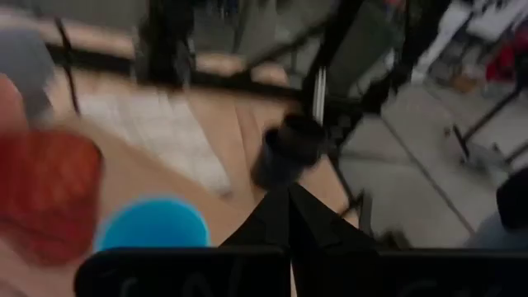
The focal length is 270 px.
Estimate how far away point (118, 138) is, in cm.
39.6
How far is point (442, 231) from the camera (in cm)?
191.5
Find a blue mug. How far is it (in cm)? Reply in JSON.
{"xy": [153, 224], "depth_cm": 24.8}
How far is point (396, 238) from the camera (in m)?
0.43
